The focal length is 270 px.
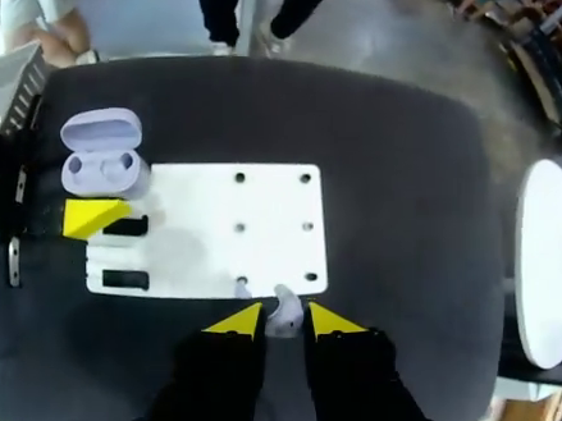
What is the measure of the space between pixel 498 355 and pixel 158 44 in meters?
1.700

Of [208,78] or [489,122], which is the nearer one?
[208,78]

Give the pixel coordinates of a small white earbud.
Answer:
(284,315)

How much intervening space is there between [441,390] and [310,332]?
395 millimetres

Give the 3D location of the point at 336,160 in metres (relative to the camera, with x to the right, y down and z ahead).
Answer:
(0.072, -0.066, 0.347)

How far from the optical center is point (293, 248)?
311 millimetres

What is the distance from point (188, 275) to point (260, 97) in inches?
9.74

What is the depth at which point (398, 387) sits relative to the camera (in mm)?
60

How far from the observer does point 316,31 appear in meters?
1.251

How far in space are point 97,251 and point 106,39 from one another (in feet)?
4.849

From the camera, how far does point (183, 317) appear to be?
28.1 centimetres

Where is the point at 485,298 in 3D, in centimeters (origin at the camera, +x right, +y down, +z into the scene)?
(33.8, 14.9, 33.9)

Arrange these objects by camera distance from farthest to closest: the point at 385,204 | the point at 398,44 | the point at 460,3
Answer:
the point at 460,3 → the point at 398,44 → the point at 385,204

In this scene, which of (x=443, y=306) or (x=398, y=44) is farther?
(x=398, y=44)

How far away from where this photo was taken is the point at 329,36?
4.117 ft

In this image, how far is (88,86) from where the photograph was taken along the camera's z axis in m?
0.312

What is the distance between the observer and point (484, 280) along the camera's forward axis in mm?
345

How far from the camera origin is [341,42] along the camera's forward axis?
125.7 centimetres
